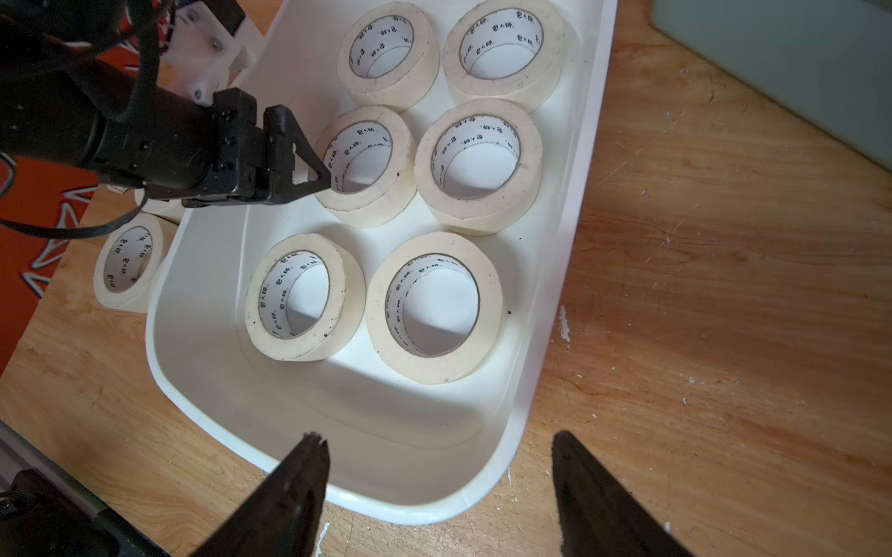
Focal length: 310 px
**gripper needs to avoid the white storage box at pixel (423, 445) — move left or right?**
right

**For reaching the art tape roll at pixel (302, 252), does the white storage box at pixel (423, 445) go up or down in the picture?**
up

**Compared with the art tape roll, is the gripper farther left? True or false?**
false

